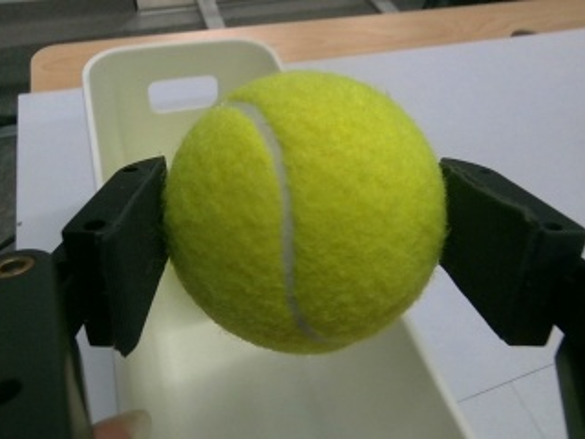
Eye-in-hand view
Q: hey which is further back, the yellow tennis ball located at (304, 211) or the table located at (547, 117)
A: The table
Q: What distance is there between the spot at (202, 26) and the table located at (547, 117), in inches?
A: Approx. 60.3 in
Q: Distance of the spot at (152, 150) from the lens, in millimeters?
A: Approx. 247 mm
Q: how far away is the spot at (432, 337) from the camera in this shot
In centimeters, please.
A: Approx. 22.9 cm
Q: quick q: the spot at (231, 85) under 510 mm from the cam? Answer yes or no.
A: Yes
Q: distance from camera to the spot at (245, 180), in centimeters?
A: Approx. 8.1 cm
